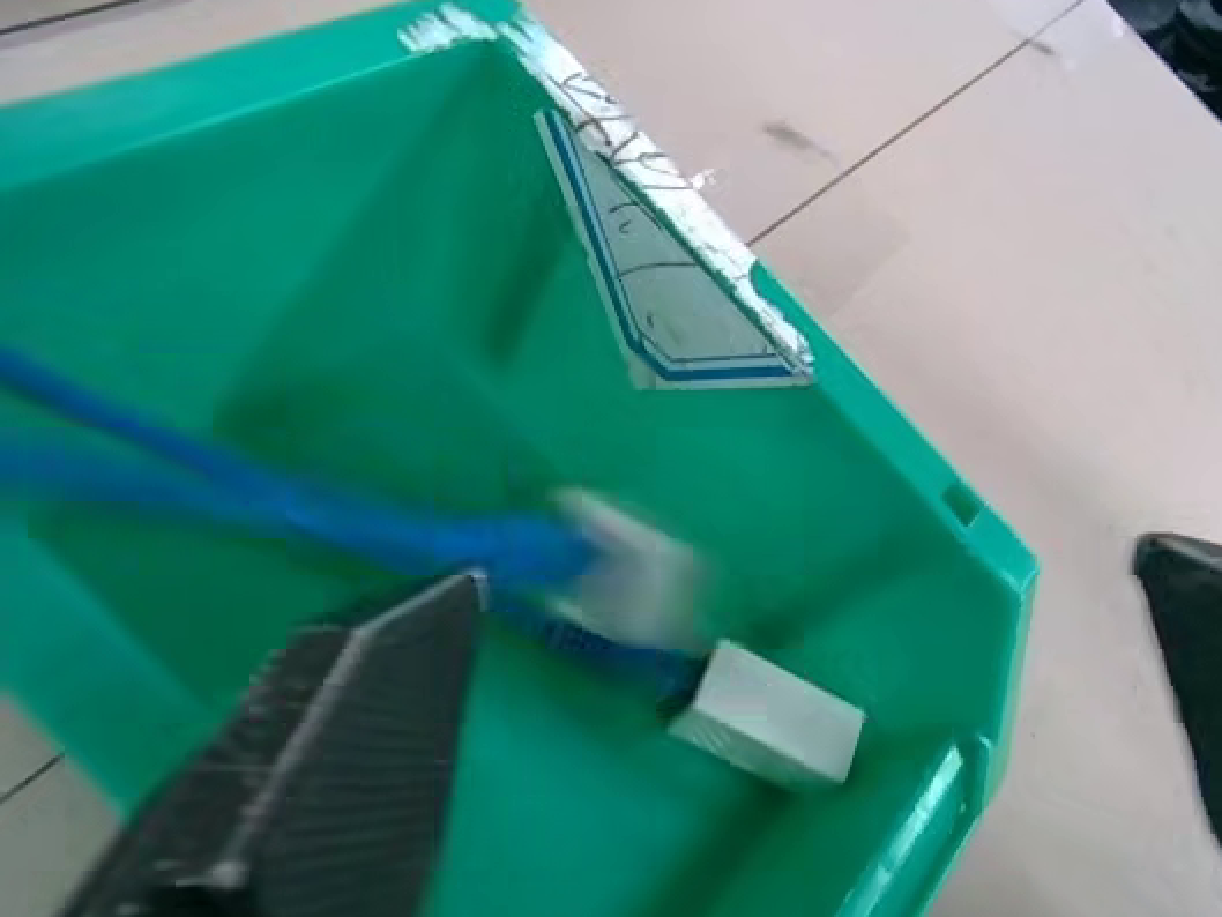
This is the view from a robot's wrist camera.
Query: What length does the small white coupler have? Answer in a sentence.
Result: My estimate is 37 mm.
Query: What depth does the camera see the small white coupler at? Tell me briefly.
Result: 195 mm or so.
